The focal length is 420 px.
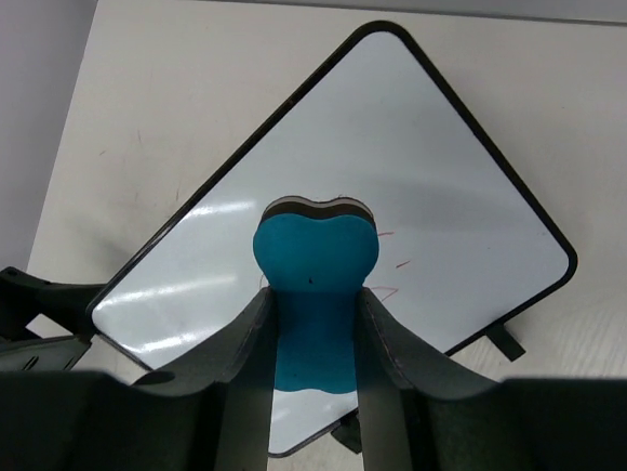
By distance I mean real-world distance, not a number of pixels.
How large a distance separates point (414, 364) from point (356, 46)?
199mm

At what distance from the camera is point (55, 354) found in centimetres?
30.3

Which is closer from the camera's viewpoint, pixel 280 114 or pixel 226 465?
pixel 226 465

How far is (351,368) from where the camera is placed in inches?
5.88

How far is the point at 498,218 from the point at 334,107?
0.418 feet

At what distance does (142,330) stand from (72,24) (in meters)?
0.556

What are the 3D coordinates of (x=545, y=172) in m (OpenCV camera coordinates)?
(0.176, -0.048, 0.317)

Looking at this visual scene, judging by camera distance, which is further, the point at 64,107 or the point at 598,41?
the point at 64,107

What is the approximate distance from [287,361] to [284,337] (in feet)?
0.034

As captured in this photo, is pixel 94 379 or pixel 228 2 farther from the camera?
pixel 228 2

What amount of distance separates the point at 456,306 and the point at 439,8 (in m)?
0.261

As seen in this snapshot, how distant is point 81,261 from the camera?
57.1cm

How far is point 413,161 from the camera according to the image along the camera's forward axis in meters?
0.259

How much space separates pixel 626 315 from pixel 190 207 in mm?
306

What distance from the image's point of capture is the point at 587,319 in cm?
29.4

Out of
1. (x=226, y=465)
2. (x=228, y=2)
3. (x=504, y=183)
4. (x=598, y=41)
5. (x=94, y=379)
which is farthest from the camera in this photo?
(x=228, y=2)

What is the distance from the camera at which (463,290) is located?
0.967ft

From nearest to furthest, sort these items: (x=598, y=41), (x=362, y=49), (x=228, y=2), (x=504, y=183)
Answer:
1. (x=362, y=49)
2. (x=504, y=183)
3. (x=598, y=41)
4. (x=228, y=2)

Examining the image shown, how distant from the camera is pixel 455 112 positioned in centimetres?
24.5

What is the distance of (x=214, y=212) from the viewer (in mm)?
279

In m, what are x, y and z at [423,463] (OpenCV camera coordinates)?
(0.015, 0.031, 0.056)

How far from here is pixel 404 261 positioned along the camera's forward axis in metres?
0.288

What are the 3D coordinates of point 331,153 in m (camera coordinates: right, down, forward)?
(0.011, -0.050, 0.260)
